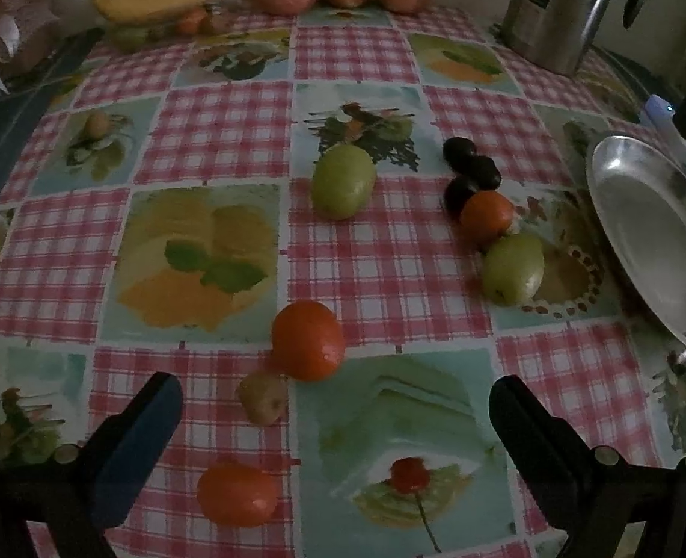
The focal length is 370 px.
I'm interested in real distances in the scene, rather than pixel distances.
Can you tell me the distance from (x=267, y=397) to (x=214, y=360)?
0.150 feet

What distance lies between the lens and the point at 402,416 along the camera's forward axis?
188 millimetres

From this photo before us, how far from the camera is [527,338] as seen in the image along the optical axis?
0.213 m

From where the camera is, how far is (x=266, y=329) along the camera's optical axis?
0.676ft

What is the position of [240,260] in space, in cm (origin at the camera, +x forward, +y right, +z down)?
(22.4, -6.4, -1.1)

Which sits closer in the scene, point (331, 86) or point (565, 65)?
point (331, 86)

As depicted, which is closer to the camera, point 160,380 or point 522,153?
point 160,380

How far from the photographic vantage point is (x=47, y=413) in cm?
16.5

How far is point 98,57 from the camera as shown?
1.112 ft

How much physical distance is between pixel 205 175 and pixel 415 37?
0.995ft

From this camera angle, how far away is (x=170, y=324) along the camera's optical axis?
0.202 metres

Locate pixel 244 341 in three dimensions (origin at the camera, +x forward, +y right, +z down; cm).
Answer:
(20.2, -5.5, 3.6)

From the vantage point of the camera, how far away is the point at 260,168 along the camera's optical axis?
259mm

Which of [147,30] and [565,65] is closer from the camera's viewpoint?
[147,30]

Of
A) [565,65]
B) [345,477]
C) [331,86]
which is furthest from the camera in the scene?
[565,65]

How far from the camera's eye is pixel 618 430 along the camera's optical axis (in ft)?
0.595

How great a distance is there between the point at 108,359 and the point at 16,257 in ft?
0.452

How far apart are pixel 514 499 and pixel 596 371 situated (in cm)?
10.4

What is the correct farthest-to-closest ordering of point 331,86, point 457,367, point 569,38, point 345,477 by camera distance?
point 569,38 → point 331,86 → point 457,367 → point 345,477

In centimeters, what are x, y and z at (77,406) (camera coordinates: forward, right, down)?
(17.2, -15.9, 7.9)

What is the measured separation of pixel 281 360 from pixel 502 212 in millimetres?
160

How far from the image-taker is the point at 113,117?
282 millimetres

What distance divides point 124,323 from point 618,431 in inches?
12.95
